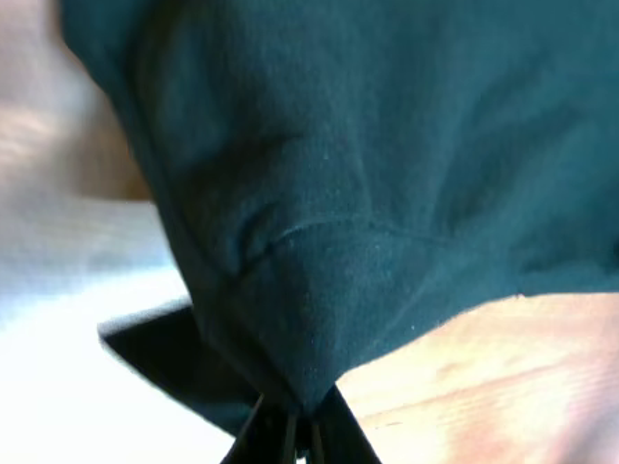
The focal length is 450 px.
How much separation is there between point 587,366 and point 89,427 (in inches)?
18.78

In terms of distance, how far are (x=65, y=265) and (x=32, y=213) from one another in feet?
0.103

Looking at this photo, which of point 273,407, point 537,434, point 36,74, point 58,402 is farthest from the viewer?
point 537,434

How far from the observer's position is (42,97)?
208mm

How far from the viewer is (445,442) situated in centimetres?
41.9

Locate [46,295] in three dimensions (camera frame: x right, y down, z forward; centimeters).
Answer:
(-14.0, 3.4, 23.7)

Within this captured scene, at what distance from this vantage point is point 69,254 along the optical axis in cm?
23.5

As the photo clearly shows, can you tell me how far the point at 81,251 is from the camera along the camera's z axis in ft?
0.776

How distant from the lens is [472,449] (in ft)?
1.451

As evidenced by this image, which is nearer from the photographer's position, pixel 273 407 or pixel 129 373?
pixel 273 407

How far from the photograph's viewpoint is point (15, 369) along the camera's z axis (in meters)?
0.243

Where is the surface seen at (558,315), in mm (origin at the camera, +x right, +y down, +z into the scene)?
(236, 79, 426)

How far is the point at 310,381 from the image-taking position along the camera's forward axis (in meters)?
0.085

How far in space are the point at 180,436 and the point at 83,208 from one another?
168 mm

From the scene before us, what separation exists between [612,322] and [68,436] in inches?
19.84

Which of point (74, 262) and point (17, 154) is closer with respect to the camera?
point (17, 154)

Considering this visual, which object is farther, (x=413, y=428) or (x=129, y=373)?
(x=413, y=428)

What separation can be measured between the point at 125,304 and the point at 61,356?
1.79 inches

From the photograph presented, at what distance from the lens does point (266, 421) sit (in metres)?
0.069

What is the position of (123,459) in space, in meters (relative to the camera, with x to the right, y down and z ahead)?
(-0.121, 0.147, 0.288)

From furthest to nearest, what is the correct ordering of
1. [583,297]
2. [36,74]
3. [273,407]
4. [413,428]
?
[583,297] → [413,428] → [36,74] → [273,407]

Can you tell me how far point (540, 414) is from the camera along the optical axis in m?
0.471

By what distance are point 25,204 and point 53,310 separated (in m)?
0.061
